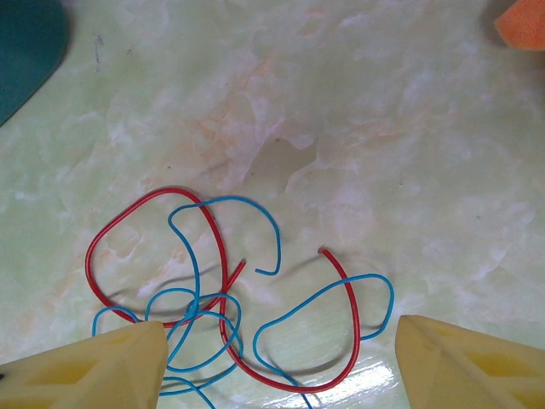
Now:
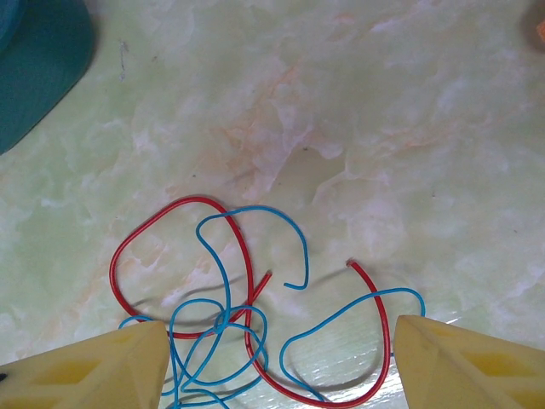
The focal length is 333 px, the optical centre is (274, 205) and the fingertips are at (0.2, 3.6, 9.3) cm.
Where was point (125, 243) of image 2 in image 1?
[100, 235]
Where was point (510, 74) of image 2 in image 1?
[472, 67]
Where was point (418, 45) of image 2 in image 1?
[385, 39]
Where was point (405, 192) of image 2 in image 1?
[374, 181]
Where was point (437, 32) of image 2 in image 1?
[402, 27]
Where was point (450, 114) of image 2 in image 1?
[416, 105]
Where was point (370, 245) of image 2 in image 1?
[340, 233]
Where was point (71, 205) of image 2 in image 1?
[45, 198]
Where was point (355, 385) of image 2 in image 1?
[327, 369]
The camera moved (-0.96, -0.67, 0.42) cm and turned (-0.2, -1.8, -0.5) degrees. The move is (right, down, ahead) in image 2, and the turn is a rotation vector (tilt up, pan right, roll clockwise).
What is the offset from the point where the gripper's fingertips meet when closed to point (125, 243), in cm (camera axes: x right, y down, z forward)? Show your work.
In image 1: (100, 235)
Lens distortion: small
Without the rotation = (100, 235) rotated by (0.2, 1.8, 0.5) degrees = (113, 232)
Shift in x = 113 - 125 = -12 px
Pixels from centre = 113 - 274 = -161 px
Depth = (focal length * move right - pixels from centre * move ahead) / shift = (333 * (-0.96) - (-161) * 0.42) / (-12) = (-319.68 - (-67.62)) / (-12) = -252.06 / (-12) = 21.0 cm
Right of the camera = (x - centre x) * depth / focal length = (125 - 274) * 21.0 / 333 = -9.4 cm
Down from the camera = (y - centre y) * depth / focal length = (243 - 205) * 21.0 / 333 = 2.4 cm
Offset = (right, down, depth) - fingertips = (-9.4, 2.4, 21.0) - (0.2, 3.6, 9.3) = (-9.6, -1.2, 11.7) cm
Between the fingers? no
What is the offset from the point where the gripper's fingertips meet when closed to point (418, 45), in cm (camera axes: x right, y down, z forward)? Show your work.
In image 1: (385, 39)
Lens distortion: small
Without the rotation = (385, 39) rotated by (0.2, 1.8, 0.5) degrees = (398, 37)
Shift in x = 398 - 418 = -20 px
Pixels from centre = 398 - 274 = 124 px
Depth = (focal length * move right - pixels from centre * move ahead) / shift = (333 * (-0.96) - 124 * 0.42) / (-20) = (-319.68 - 52.08) / (-20) = -371.76 / (-20) = 18.6 cm
Right of the camera = (x - centre x) * depth / focal length = (418 - 274) * 18.6 / 333 = 8.0 cm
Down from the camera = (y - centre y) * depth / focal length = (45 - 205) * 18.6 / 333 = -8.9 cm
Offset = (right, down, depth) - fingertips = (8.0, -8.9, 18.6) - (0.2, 3.6, 9.3) = (7.8, -12.5, 9.3) cm
Between the fingers? no
